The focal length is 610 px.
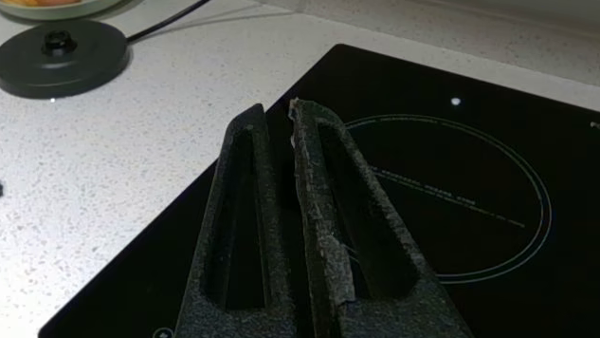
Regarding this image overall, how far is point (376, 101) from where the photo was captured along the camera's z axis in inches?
22.36

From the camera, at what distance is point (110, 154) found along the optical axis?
0.507 metres

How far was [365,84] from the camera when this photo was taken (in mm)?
590

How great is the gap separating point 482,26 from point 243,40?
247 millimetres

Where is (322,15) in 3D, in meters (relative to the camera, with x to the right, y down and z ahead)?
(0.024, -0.173, 0.694)

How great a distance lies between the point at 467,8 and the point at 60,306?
1.574 ft

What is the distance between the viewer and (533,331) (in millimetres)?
389

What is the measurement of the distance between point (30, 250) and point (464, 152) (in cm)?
34.8

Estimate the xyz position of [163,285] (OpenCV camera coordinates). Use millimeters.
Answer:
(-92, 77, 402)

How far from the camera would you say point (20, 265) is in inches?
16.33

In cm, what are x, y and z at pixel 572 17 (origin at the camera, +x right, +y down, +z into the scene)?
(25.3, -14.2, 59.4)

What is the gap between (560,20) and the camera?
60.0 centimetres

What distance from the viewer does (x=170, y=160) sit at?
0.503 metres

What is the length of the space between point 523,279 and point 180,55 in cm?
39.5

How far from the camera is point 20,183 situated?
47.8 cm

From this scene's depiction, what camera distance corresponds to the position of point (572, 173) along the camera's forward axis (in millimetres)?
502

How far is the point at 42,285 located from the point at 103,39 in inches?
12.15

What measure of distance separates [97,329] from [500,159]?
1.103ft
